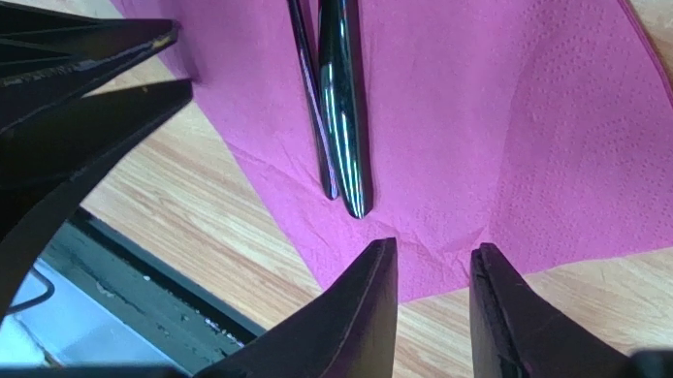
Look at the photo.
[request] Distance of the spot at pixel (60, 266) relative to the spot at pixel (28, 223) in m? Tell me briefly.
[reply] The distance is about 0.470 meters.
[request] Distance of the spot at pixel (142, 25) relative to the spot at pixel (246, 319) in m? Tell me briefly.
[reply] The distance is about 0.245 meters.
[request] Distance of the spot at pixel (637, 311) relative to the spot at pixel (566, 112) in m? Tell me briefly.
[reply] The distance is about 0.070 meters.
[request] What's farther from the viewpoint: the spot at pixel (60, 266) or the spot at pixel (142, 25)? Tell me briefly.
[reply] The spot at pixel (60, 266) is the more distant one.
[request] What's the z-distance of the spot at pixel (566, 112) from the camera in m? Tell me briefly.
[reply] Estimated at 0.157 meters.
